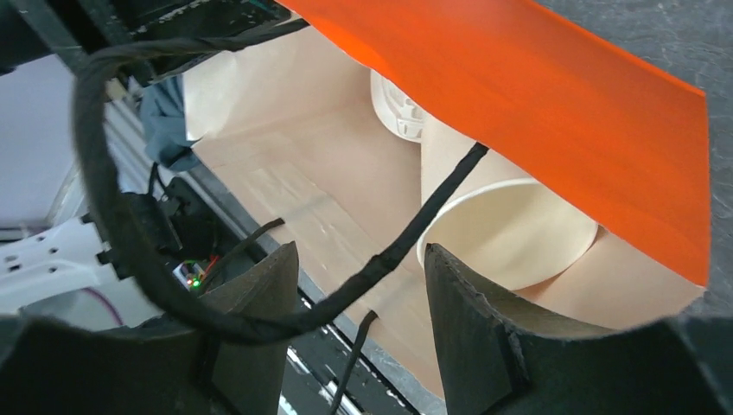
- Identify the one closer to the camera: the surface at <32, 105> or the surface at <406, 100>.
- The surface at <406, 100>
